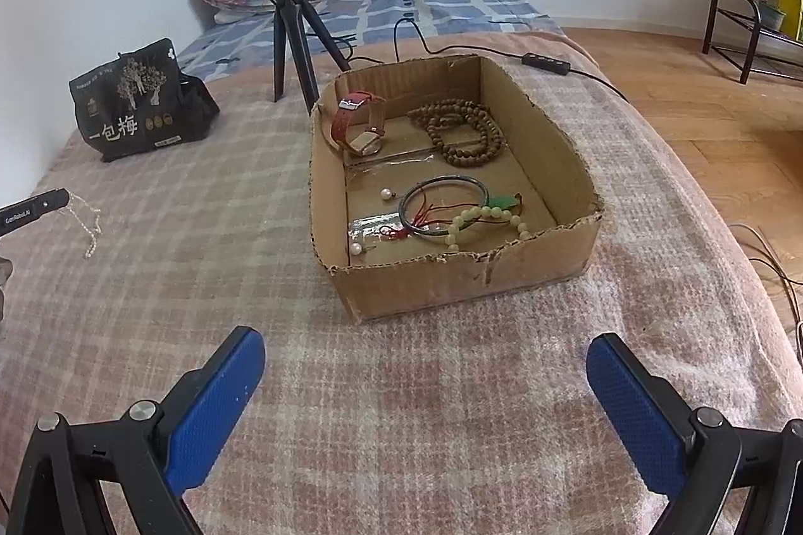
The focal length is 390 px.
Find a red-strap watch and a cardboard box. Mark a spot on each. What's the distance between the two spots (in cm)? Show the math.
Red-strap watch: pixel (367, 144), depth ≈ 35.6 cm
Cardboard box: pixel (413, 272), depth ≈ 19.7 cm
Difference across the image ≈ 10.6 cm
Depth difference = 35.6 − 19.7 = 15.9 cm
Total distance = √(difference across the image² + depth difference²) = √(10.6² + 15.9²) = 19.1 cm
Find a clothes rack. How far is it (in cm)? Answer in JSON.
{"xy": [719, 50], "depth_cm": 137.6}
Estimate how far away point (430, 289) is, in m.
0.21
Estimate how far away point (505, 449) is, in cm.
17.6
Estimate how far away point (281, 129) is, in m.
0.44
